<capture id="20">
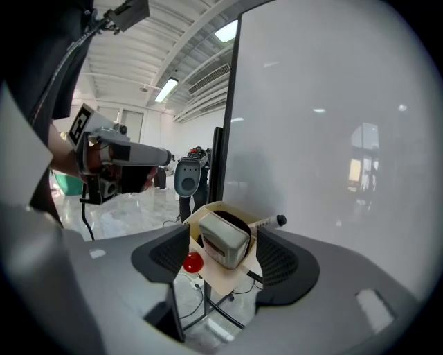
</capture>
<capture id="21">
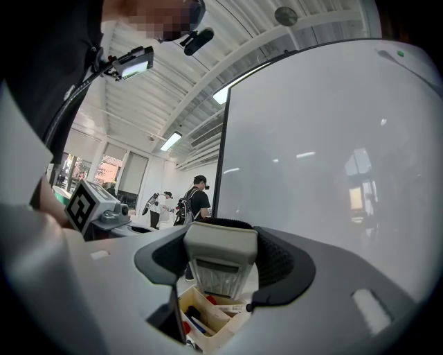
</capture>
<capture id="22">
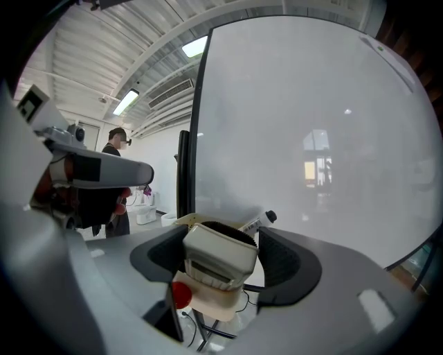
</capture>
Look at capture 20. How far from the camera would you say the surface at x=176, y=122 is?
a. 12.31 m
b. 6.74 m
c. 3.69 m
c
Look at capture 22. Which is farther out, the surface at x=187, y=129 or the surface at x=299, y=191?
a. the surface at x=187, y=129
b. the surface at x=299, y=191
a
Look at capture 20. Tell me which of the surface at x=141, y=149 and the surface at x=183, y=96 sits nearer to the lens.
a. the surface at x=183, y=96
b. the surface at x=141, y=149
b
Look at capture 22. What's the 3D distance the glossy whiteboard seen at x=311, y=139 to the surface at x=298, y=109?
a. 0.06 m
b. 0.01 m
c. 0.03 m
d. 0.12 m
a
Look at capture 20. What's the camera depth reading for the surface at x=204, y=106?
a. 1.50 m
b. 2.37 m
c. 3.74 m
b
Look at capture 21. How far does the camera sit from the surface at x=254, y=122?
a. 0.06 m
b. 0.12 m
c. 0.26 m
c
